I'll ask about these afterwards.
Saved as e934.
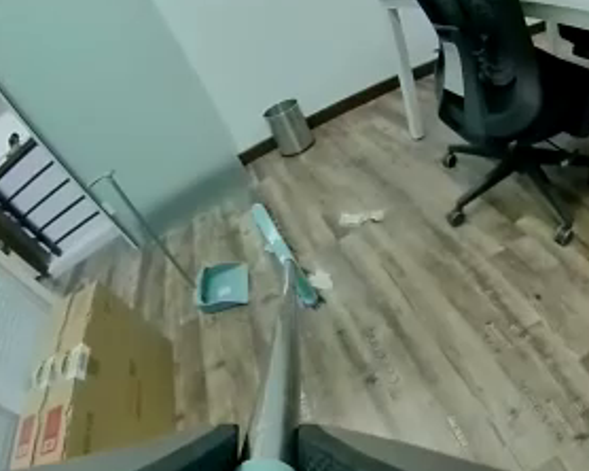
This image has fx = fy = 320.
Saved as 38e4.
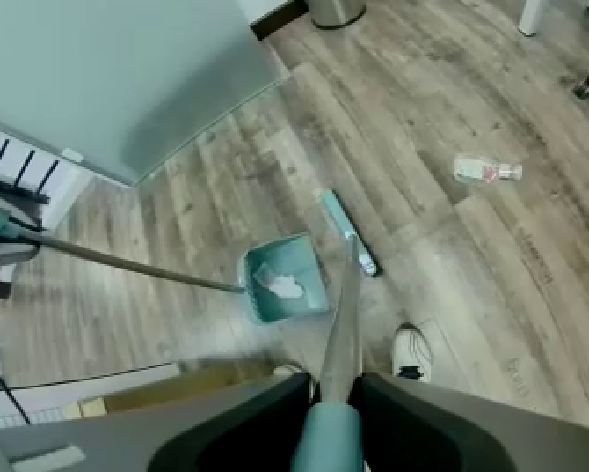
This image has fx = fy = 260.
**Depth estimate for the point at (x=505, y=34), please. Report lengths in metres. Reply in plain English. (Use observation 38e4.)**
The point at (x=505, y=34) is at a depth of 0.66 m.

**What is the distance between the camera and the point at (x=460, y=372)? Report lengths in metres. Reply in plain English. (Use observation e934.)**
The point at (x=460, y=372) has a depth from the camera of 0.79 m.

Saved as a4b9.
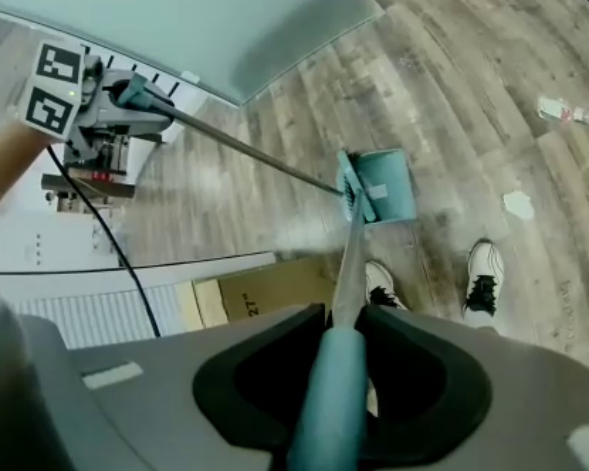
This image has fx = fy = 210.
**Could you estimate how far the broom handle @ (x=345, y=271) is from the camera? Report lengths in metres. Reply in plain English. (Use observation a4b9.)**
From the look of it, the broom handle @ (x=345, y=271) is 0.13 m from the camera.

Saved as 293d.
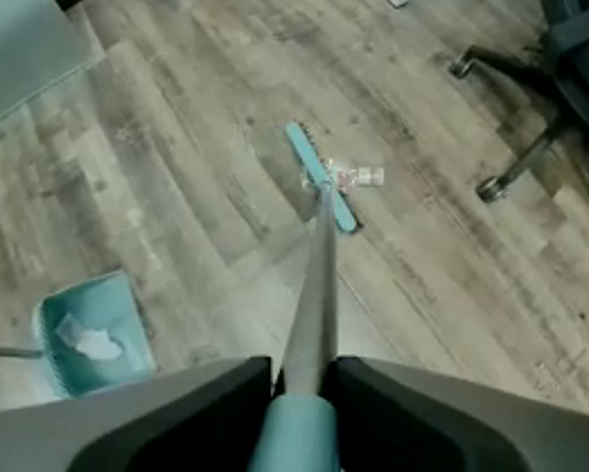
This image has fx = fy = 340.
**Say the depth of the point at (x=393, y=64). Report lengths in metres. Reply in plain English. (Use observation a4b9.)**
Relative to the camera, the point at (x=393, y=64) sits at a depth of 0.59 m.

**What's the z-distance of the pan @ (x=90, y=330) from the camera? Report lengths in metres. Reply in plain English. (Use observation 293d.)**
The pan @ (x=90, y=330) has a depth from the camera of 0.72 m.

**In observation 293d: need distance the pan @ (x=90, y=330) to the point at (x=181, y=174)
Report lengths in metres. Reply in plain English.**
A string stretched from the pan @ (x=90, y=330) to the point at (x=181, y=174) would measure 0.43 m.

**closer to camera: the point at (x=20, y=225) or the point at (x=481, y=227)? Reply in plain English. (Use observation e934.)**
Weighing the point at (x=20, y=225) against the point at (x=481, y=227) for camera distance, the nearer is the point at (x=481, y=227).

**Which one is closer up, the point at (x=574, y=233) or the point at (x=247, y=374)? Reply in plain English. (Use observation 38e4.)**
Of the point at (x=574, y=233) and the point at (x=247, y=374), the camera is closer to the point at (x=574, y=233).

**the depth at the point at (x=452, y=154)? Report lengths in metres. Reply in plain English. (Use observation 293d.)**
From the lens, the point at (x=452, y=154) is about 0.81 m away.

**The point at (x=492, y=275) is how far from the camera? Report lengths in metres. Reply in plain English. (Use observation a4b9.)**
Along the camera's viewing axis, the point at (x=492, y=275) is 0.42 m out.

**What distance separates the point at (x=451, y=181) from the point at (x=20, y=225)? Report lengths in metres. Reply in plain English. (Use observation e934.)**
Going straight from the point at (x=451, y=181) to the point at (x=20, y=225) covers 3.10 m.

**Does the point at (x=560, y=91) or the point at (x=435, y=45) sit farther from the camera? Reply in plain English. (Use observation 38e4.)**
Between the point at (x=560, y=91) and the point at (x=435, y=45), the greater distance from the camera belongs to the point at (x=435, y=45).

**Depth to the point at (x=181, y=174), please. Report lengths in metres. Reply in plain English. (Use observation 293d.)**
The scene depth at the point at (x=181, y=174) is 0.81 m.

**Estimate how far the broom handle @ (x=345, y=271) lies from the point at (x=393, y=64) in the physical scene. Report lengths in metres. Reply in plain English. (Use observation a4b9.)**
The distance separating the point at (x=393, y=64) and the broom handle @ (x=345, y=271) is roughly 0.87 m.

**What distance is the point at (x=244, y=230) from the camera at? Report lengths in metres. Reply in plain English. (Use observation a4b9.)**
The point at (x=244, y=230) sits 1.15 m from the camera.

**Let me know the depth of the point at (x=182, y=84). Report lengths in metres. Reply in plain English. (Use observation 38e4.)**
From where the picture was taken, the point at (x=182, y=84) is about 0.90 m away.

